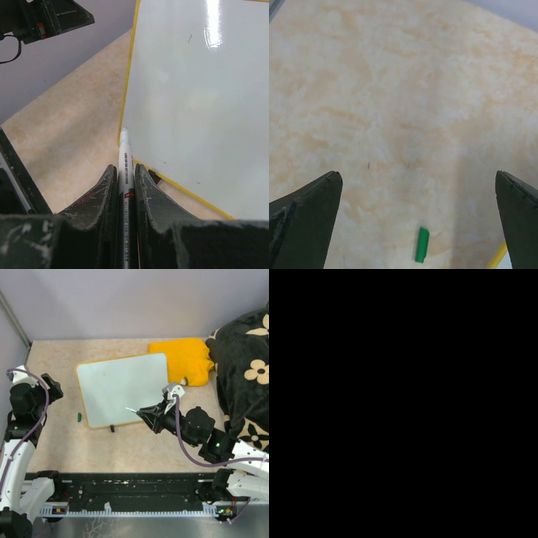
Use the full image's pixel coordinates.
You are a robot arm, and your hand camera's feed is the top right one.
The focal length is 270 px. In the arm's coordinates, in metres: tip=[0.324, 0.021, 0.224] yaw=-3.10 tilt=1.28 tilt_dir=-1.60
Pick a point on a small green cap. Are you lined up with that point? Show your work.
Small green cap: pixel (422, 244)
Where the gripper would land if lowered vertically: (377, 222)
Offset right in the picture ≈ 0.059 m
Offset up in the picture ≈ -0.026 m
Picture right, in the arm's axes = (cos(yaw), sin(yaw)) = (cos(-3.10), sin(-3.10)) = (-0.999, -0.042)
Picture up, in the arm's axes = (-sin(yaw), cos(yaw)) = (0.042, -0.999)
Move = offset right × picture right + offset up × picture up = 0.059 × (-0.999, -0.042) + (-0.026) × (0.042, -0.999) = (-0.060, 0.023) m
New position = tip + move = (0.324, 0.021) + (-0.060, 0.023) = (0.264, 0.044) m
Distance to move = √((-0.060)² + 0.023²) = 0.064 m
Lined up (within 0.02 m)? 0.064 ≥ 0.02, so no
